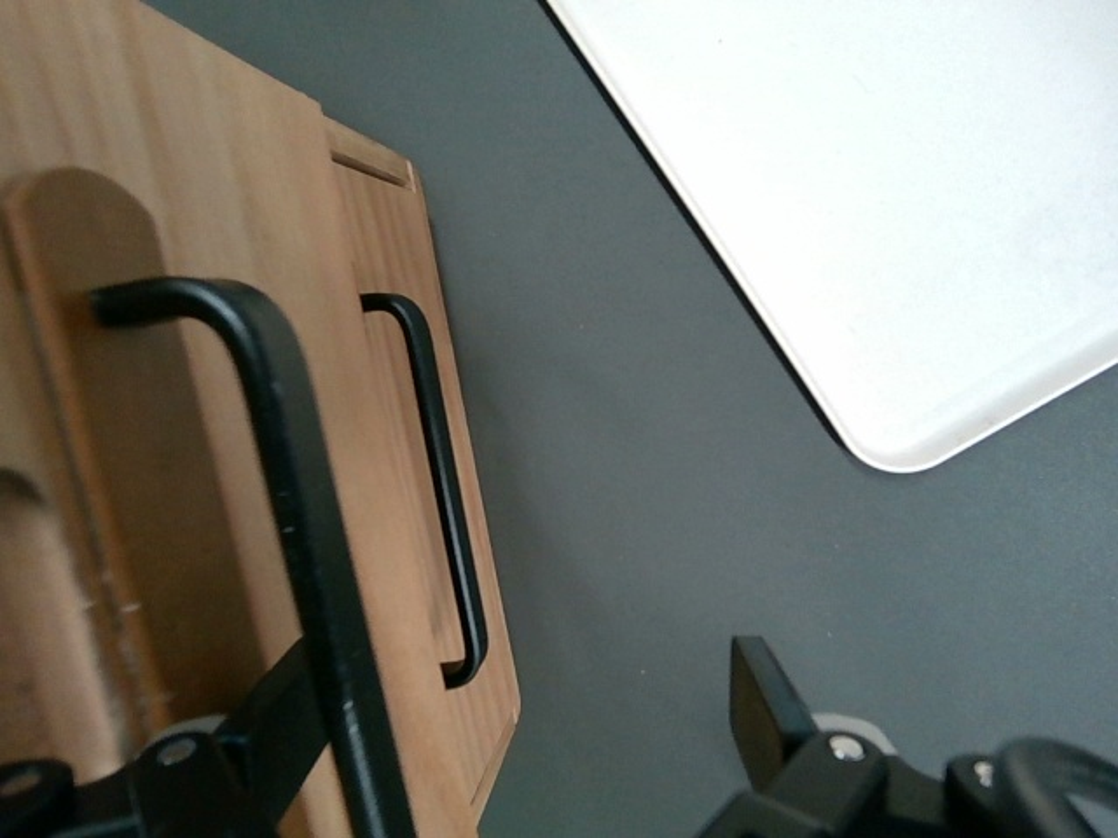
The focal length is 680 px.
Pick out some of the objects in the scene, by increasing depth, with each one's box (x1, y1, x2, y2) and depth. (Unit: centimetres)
1. wooden drawer box: [0, 0, 519, 836], 11.9 cm
2. white plastic tray: [550, 0, 1118, 471], 34.4 cm

